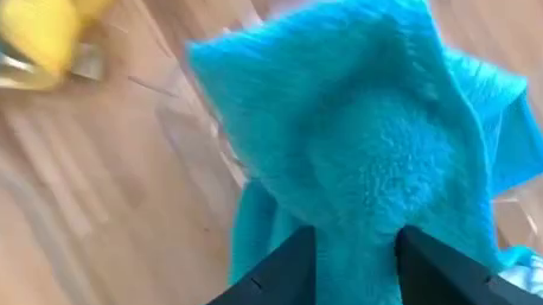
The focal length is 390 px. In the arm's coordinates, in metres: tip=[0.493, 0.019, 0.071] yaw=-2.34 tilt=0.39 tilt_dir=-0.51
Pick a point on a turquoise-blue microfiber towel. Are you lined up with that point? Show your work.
Turquoise-blue microfiber towel: pixel (353, 176)
Spot straight below the gripper: (360, 242)
Offset right in the image ≈ -0.002 m
Offset up in the image ≈ 0.019 m
Image right, in the arm's axes = (cos(yaw), sin(yaw)) = (cos(-2.34), sin(-2.34)) = (-0.696, -0.718)
Image up, in the arm's axes = (-sin(yaw), cos(yaw)) = (0.718, -0.696)
Move = offset right * image right + offset up * image up = -0.002 * (-0.696, -0.718) + 0.019 * (0.718, -0.696) = (0.015, -0.012) m
Goal = tip + move = (0.493, 0.019) + (0.015, -0.012) = (0.508, 0.007) m
Distance to move = sqrt(0.015^2 + (-0.012)^2) = 0.019 m
Lined up (within 0.02 m)? 0.019 < 0.02, so yes
